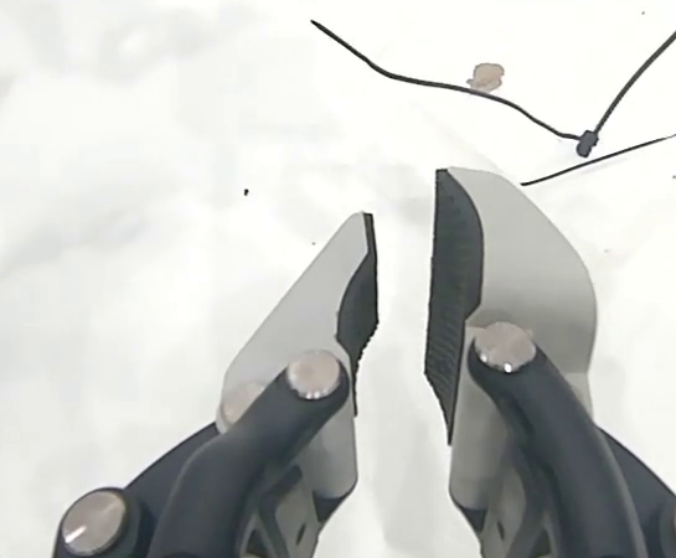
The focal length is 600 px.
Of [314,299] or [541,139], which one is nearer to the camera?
[314,299]

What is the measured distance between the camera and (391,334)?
21.1cm

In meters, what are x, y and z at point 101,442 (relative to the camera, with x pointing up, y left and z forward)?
(-0.055, 0.080, 0.234)

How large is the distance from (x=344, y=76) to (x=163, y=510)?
0.574ft

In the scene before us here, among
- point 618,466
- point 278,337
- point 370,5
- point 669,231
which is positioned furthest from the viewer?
point 370,5

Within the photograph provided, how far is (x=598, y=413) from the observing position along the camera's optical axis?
193 mm

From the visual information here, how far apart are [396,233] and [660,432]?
106 millimetres

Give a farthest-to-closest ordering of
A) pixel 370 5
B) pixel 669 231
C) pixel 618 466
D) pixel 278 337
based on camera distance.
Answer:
pixel 370 5 → pixel 669 231 → pixel 278 337 → pixel 618 466

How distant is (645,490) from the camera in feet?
0.250

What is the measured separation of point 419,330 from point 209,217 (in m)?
0.088

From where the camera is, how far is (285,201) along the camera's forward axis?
22.4 cm

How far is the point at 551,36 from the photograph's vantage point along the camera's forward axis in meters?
0.203

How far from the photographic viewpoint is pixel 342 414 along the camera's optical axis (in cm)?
8.6

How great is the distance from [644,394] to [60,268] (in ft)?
0.695

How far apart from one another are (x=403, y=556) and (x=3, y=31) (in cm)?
25.8

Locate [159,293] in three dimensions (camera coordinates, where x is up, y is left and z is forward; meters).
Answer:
(-0.005, 0.063, 0.233)

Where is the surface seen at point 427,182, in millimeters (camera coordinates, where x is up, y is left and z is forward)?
(33, -31, 211)

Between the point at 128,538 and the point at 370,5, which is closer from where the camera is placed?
the point at 128,538

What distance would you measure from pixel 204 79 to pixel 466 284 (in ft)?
0.573

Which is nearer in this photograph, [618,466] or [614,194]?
[618,466]

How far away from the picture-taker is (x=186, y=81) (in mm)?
238

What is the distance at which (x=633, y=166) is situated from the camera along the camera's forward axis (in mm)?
193

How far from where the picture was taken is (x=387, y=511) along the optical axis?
8.16 inches
